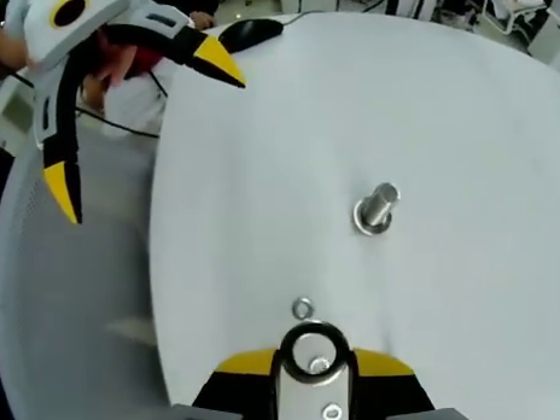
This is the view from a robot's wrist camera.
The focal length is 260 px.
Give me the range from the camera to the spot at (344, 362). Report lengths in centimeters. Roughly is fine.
Approx. 11 centimeters

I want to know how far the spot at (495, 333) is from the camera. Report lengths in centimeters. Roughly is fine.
Approx. 17 centimeters

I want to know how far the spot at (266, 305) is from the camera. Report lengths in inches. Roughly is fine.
Approx. 8 inches

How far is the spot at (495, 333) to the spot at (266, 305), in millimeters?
Approx. 245 millimeters

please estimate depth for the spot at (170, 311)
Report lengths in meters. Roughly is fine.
Approx. 0.22 meters

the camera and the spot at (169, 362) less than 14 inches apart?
Yes

